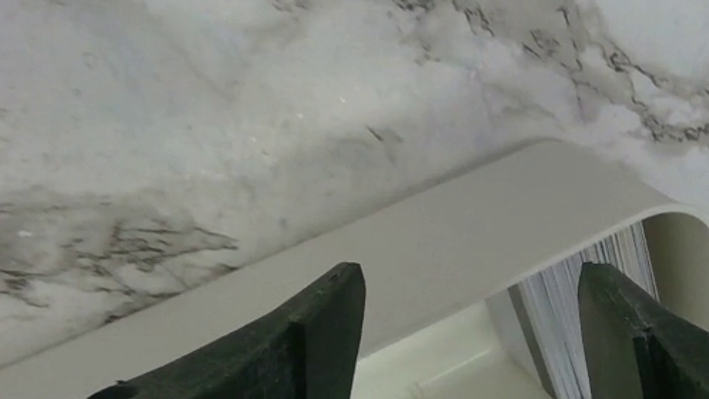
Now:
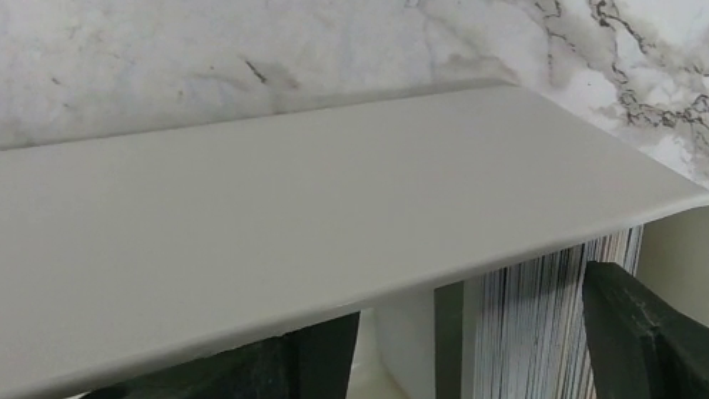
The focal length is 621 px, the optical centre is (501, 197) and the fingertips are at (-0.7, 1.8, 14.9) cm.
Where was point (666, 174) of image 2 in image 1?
[643, 191]
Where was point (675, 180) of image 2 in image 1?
[647, 194]
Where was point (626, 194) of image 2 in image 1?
[607, 212]
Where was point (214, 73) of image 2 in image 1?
[351, 137]
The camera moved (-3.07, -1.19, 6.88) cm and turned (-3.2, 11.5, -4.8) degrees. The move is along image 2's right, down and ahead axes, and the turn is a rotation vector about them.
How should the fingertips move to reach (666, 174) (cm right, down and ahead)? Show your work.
Same point in image 1: (643, 191)
Lens distortion: small
Corrected for the turn = (643, 191) rotated by (3.2, -11.5, 4.8) degrees = (518, 163)
Parallax in x = 518 - 666 = -148 px
Pixels from centre = 518 - 501 = 17 px
Depth = (focal length × move right - pixels from centre × move ahead) / parallax = (621 × (-3.07) - 17 × 6.88) / (-148) = (-1906.47 - 116.96) / (-148) = -2023.43 / (-148) = 13.7 cm
Right of the camera = (x - centre x) × depth / focal length = (666 - 501) × 13.7 / 621 = 3.6 cm
Down from the camera = (y - centre y) × depth / focal length = (174 - 197) × 13.7 / 621 = -0.5 cm
From the fingertips = (right, down, depth) - fingertips = (3.6, -0.5, 13.7) - (-0.7, 1.8, 14.9) = (4.3, -2.3, -1.2) cm
If I closed now, would that point be between the fingertips? no
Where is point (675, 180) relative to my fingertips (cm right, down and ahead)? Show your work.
Same point in image 1: (647, 194)
Lens distortion: small
Corrected for the turn = (647, 194) rotated by (3.2, -11.5, 4.8) degrees = (521, 167)
Parallax in x = 521 - 675 = -154 px
Pixels from centre = 521 - 501 = 20 px
Depth = (focal length × move right - pixels from centre × move ahead) / parallax = (621 × (-3.07) - 20 × 6.88) / (-154) = (-1906.47 - 137.6) / (-154) = -2044.07 / (-154) = 13.3 cm
Right of the camera = (x - centre x) × depth / focal length = (675 - 501) × 13.3 / 621 = 3.7 cm
Down from the camera = (y - centre y) × depth / focal length = (180 - 197) × 13.3 / 621 = -0.4 cm
From the fingertips = (right, down, depth) - fingertips = (3.7, -0.4, 13.3) - (-0.7, 1.8, 14.9) = (4.4, -2.2, -1.6) cm
If I closed now, would that point be between the fingertips? no
